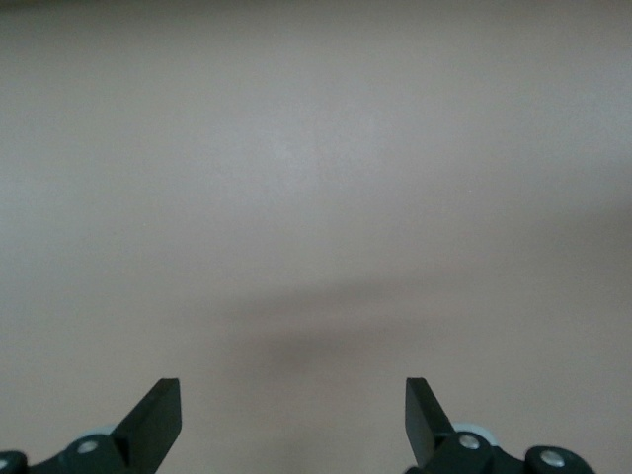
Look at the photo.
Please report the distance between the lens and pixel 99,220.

569 millimeters

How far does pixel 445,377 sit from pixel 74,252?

602 millimeters

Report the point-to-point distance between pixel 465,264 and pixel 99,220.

556 millimeters

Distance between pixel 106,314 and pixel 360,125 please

479 millimeters

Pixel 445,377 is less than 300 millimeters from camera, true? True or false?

false

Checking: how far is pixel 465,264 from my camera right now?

582 millimeters

